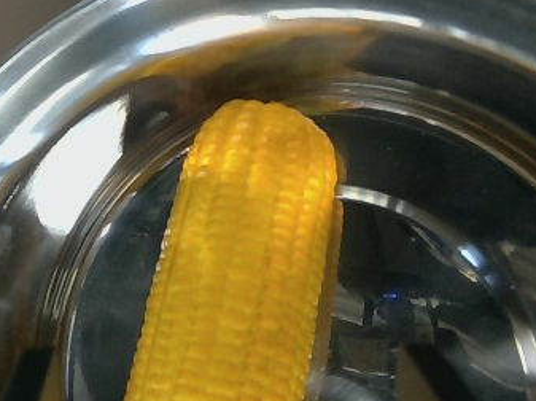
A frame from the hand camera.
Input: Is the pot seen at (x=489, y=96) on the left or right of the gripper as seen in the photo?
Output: It's right for the pot seen at (x=489, y=96).
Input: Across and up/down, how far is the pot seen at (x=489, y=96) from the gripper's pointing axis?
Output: You'd move 7.3 centimeters right and 5.8 centimeters up.
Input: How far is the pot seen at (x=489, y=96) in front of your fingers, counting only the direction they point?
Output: That'd be 4.0 centimeters.
